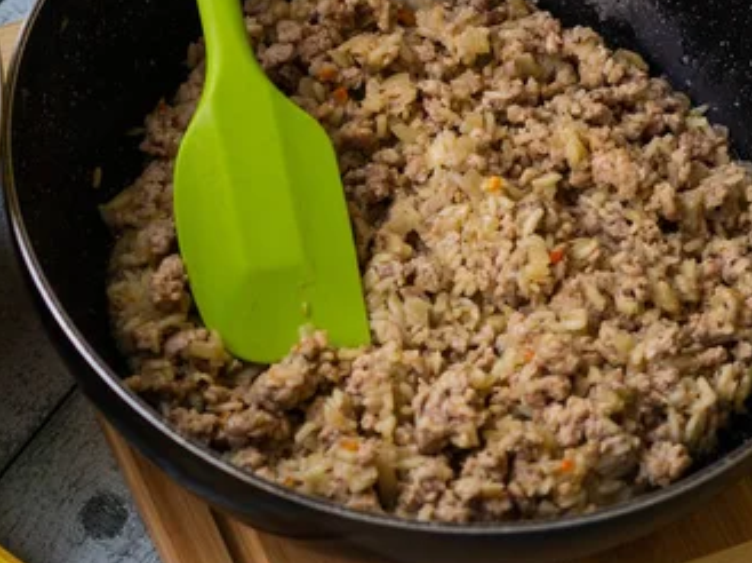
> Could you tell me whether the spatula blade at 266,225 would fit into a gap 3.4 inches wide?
Yes
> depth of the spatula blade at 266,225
I'd say 26.5 inches.
